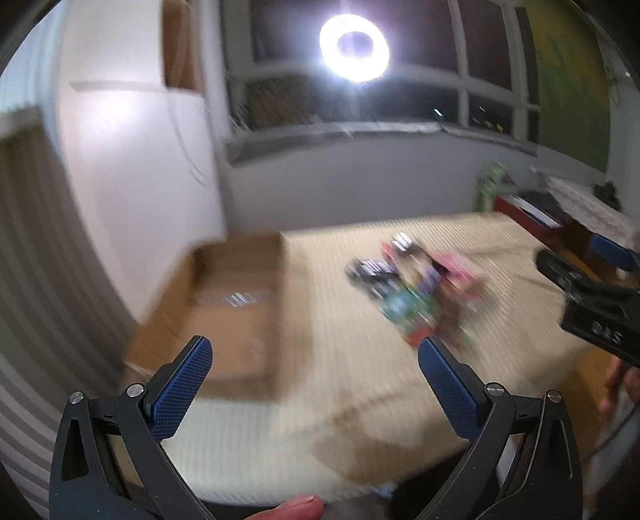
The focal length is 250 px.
> How much extra depth does the surface at 301,136 have over the surface at 300,348?
a. 221 millimeters
b. 478 millimeters
c. 1032 millimeters
b. 478 millimeters
> From this vantage point, how far off is the surface at 303,84?
a. 1160 millimeters
b. 827 millimeters
c. 589 millimeters
a. 1160 millimeters
> Work out which of the surface at 419,447 and the surface at 407,325 is closer to the camera.
a. the surface at 419,447
b. the surface at 407,325
a. the surface at 419,447
> Please give distance of the surface at 394,441 from the surface at 303,84.
a. 7243 millimeters
b. 739 millimeters
c. 1582 millimeters
d. 3385 millimeters
c. 1582 millimeters
> Need depth of the surface at 256,390 from the camera.
a. 108 millimeters
b. 195 millimeters
b. 195 millimeters
